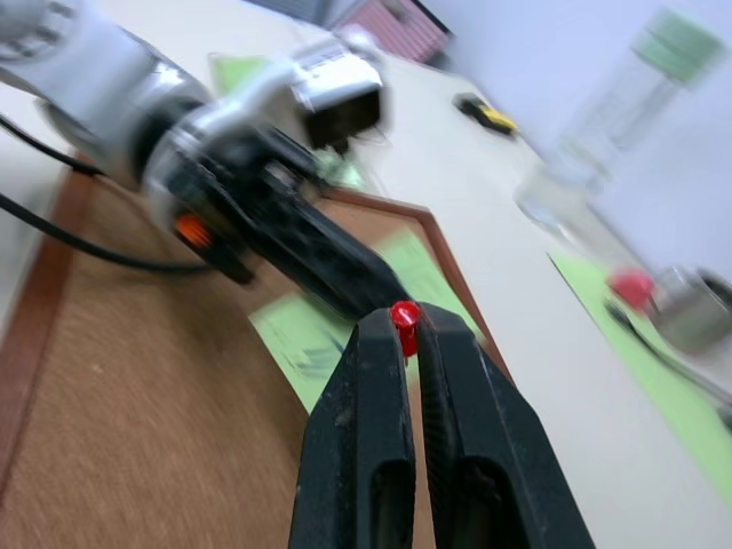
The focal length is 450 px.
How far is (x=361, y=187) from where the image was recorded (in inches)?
17.01

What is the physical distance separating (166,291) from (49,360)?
65 mm

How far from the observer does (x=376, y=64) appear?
20.7 centimetres

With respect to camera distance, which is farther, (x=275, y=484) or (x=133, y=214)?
(x=133, y=214)

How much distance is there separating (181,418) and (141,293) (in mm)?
74

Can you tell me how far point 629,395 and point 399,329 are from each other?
1.296 ft

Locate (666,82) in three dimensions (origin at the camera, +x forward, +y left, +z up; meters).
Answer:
(0.458, -0.316, 0.198)

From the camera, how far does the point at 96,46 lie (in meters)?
0.200

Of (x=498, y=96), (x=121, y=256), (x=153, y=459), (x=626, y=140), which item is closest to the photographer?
(x=153, y=459)

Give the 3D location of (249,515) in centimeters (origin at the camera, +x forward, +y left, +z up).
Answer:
(18.4, 4.5, -9.9)

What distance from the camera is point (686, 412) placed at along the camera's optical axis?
1.380 ft

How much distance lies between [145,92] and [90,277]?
97 millimetres

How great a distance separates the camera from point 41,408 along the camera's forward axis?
179mm

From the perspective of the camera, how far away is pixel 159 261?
0.838 feet

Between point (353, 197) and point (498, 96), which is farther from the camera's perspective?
point (498, 96)

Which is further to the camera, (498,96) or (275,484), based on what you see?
(498,96)

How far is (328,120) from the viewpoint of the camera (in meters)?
0.204

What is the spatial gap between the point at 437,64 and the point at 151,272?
88.5cm

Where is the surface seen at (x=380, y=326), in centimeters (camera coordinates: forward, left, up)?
(8.3, -0.4, -0.9)

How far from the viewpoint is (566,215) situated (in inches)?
22.30

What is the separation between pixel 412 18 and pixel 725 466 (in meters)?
0.934

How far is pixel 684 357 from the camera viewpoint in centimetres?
49.2

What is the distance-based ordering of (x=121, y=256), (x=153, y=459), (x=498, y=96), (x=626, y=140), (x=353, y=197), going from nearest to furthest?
(x=153, y=459) < (x=121, y=256) < (x=353, y=197) < (x=626, y=140) < (x=498, y=96)
